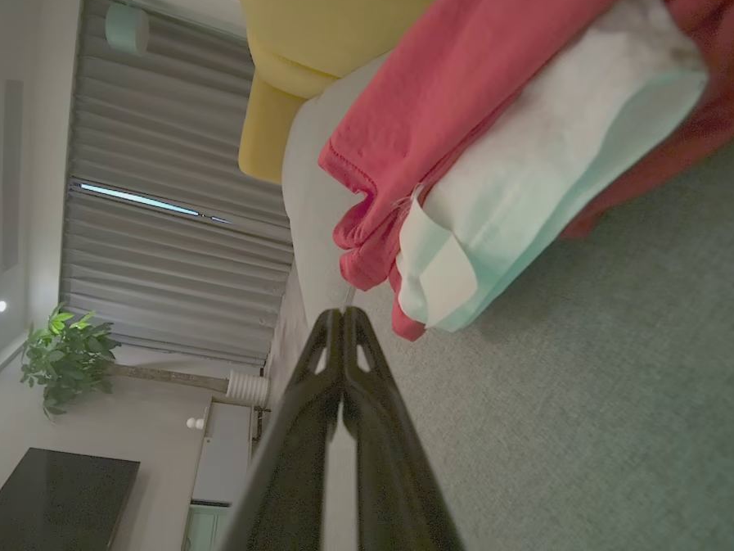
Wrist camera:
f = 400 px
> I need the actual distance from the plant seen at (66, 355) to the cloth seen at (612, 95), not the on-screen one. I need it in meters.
approx 3.660 meters
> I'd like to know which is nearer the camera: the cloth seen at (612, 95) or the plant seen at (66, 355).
Going with the cloth.
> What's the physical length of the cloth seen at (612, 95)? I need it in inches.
Maybe 4.9 inches.
